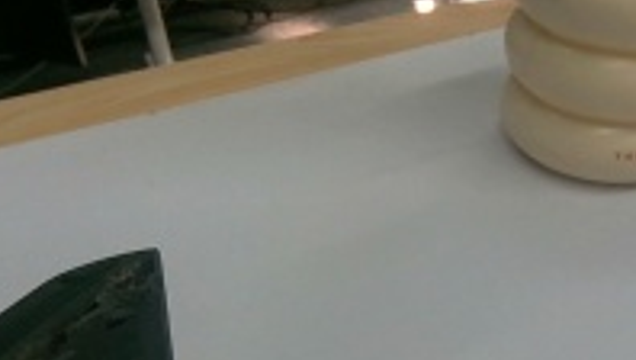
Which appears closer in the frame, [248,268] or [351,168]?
[248,268]

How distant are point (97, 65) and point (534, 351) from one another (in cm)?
181.2

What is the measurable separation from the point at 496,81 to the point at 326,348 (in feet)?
0.706

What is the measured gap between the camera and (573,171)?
30.5cm

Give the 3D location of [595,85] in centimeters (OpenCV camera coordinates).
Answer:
(11.5, -4.0, 27.9)

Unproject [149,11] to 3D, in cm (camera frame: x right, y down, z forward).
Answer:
(-36.4, -37.2, 170.7)

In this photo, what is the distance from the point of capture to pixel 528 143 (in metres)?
0.319

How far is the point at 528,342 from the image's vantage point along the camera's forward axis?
0.237 metres

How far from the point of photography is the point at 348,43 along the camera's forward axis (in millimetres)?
503

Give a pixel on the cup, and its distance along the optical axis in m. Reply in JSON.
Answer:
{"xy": [621, 46], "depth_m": 0.266}

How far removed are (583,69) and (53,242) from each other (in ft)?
0.763

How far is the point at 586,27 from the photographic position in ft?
0.883

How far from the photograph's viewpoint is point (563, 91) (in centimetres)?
29.0

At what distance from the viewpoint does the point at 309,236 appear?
11.81 inches

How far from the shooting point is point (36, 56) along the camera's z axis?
1763mm

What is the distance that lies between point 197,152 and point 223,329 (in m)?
0.124

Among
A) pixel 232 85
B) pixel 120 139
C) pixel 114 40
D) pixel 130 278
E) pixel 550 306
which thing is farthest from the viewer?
pixel 114 40

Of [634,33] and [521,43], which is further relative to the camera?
[521,43]
